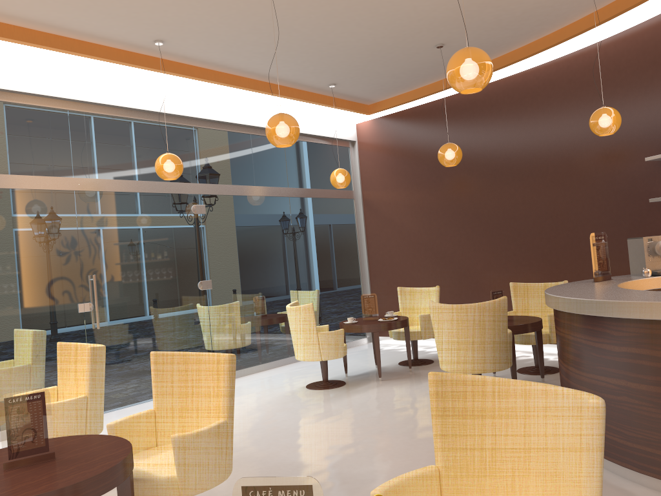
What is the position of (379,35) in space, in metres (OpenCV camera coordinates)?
(0.56, -2.44, 6.57)

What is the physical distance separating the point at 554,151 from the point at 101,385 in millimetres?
6062

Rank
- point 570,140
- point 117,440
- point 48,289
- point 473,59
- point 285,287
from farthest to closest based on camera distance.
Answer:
point 285,287 → point 570,140 → point 48,289 → point 473,59 → point 117,440

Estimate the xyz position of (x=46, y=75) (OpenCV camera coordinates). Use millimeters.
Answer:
(-3042, -1847, 6123)

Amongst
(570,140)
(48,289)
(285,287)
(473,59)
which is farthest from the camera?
(285,287)

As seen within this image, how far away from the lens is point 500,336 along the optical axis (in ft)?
16.9

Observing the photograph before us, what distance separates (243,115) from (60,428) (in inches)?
205

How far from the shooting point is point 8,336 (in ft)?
18.8

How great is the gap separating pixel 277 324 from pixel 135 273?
234 cm

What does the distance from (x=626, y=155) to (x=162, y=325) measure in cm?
585

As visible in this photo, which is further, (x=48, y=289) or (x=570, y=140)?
(x=570, y=140)

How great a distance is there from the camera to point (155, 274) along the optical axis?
22.9 ft

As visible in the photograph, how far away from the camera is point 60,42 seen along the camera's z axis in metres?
5.82

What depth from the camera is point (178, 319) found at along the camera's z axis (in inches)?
282

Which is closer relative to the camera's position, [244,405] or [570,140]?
[244,405]

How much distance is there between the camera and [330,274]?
30.5 ft

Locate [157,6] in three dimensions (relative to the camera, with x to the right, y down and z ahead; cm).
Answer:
(-163, -227, 538)

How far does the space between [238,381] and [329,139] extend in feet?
14.0

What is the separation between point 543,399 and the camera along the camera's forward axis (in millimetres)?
1982

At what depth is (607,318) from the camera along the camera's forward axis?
3.47m

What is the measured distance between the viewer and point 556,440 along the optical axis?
192cm

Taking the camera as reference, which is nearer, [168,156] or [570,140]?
[168,156]

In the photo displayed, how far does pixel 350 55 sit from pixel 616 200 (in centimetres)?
365
